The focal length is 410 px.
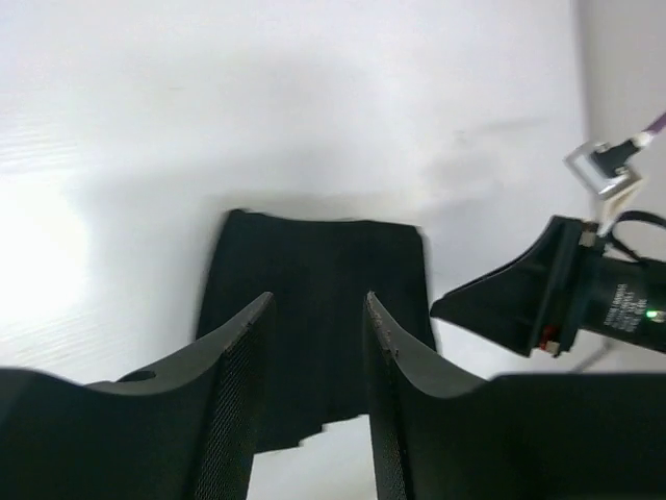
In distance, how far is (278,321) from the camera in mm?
357

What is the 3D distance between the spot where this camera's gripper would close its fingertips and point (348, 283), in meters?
0.249

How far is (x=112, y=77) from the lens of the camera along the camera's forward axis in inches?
12.57

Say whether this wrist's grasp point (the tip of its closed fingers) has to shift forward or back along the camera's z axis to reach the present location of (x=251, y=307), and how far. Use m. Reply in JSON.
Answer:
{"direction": "back", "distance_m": 0.023}

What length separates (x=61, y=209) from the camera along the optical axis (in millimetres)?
307

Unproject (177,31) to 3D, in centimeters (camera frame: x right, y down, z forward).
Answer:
(-13.2, -18.8, 34.2)

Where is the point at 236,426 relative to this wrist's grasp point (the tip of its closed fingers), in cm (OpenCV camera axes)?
(-1.6, 2.3, -5.7)

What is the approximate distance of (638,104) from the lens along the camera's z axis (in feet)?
2.003

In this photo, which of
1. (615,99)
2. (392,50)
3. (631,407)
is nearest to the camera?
(631,407)

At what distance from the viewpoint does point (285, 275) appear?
1.209 feet

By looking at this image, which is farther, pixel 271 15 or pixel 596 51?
pixel 596 51

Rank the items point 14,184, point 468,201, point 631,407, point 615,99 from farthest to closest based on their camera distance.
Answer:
point 615,99 → point 468,201 → point 14,184 → point 631,407

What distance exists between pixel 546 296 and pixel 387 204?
0.214 metres

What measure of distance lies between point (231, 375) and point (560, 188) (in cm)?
67.6

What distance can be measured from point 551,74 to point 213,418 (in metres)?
0.706

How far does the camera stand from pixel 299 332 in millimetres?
366

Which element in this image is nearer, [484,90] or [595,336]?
[484,90]

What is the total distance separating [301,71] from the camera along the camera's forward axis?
0.402m

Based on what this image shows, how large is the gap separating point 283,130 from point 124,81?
0.459ft

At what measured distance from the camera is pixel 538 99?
59.6 cm

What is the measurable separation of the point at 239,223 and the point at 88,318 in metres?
0.139

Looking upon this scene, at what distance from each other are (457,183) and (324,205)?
0.645 ft

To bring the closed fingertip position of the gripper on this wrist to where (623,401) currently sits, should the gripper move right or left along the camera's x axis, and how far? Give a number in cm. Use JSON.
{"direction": "right", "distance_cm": 2.9}

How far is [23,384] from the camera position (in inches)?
1.35

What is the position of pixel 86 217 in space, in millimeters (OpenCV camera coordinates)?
(-191, -28, 315)

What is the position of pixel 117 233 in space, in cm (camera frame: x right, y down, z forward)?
(-17.3, -1.6, 32.6)
